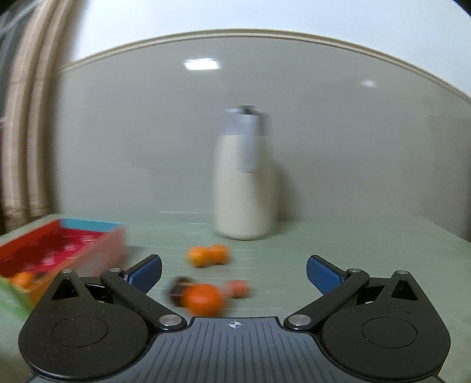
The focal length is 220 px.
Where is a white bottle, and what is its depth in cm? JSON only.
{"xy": [245, 188], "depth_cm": 41.6}
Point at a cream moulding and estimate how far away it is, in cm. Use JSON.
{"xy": [235, 34], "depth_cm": 49.6}
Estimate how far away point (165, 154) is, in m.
0.567
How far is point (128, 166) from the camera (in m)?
0.578
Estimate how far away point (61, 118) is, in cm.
55.6
